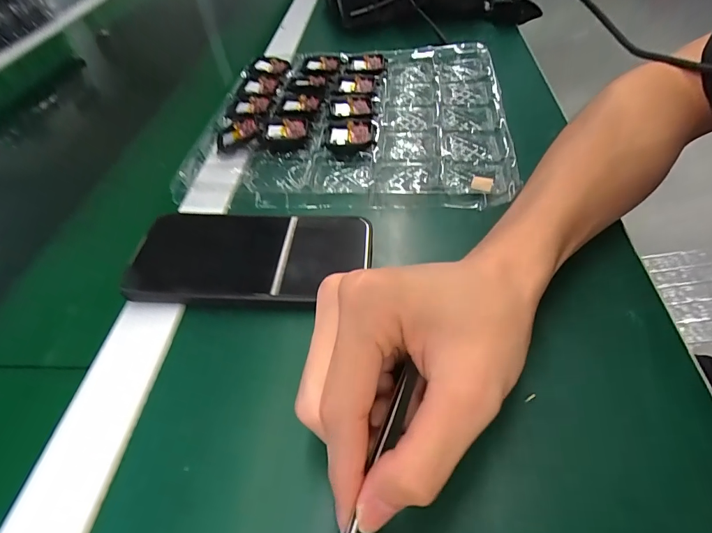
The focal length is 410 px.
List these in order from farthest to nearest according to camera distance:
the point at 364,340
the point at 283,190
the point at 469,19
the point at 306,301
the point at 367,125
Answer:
the point at 469,19 > the point at 367,125 > the point at 283,190 > the point at 306,301 > the point at 364,340

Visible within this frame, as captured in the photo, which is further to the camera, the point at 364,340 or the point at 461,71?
the point at 461,71

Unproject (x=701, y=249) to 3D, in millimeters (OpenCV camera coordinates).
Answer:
(966, -48, 1135)

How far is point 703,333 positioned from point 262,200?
117.6 centimetres

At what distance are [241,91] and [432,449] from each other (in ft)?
1.395

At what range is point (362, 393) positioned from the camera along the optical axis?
157mm

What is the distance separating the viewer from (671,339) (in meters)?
0.242

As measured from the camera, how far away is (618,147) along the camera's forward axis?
0.847 ft

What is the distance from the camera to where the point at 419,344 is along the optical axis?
6.49 inches

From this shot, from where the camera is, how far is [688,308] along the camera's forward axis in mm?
1045

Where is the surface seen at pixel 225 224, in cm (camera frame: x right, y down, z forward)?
(-9.6, -3.1, 29.9)

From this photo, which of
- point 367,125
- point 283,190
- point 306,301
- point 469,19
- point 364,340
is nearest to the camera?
point 364,340

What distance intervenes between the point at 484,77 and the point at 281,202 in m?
0.267

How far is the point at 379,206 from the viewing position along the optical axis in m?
0.318

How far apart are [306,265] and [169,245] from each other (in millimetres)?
97

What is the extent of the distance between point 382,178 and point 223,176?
136 millimetres

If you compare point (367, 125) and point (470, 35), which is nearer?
point (367, 125)

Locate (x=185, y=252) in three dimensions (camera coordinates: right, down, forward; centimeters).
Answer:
(-11.6, -1.0, 27.7)

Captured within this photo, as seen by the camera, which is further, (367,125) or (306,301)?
(367,125)

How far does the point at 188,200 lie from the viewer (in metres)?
0.339

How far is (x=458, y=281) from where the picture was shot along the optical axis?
0.588 ft

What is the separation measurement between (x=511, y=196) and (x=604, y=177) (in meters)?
0.067

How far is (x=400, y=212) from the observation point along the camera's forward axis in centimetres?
31.7
